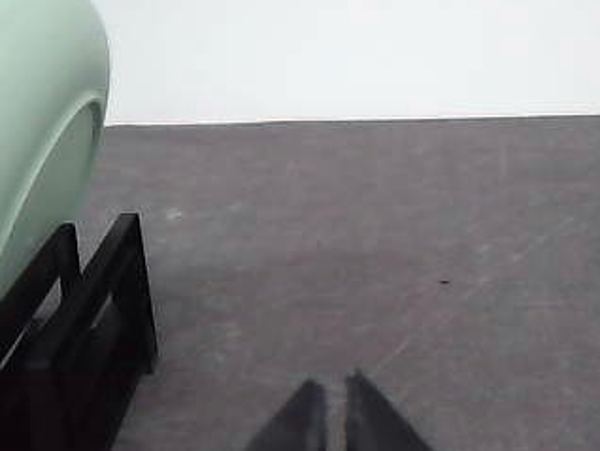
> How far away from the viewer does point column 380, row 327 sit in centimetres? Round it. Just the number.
43
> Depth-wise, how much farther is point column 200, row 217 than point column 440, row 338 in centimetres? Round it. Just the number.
14
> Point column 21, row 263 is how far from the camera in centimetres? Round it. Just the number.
31
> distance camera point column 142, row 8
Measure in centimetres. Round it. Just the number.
71
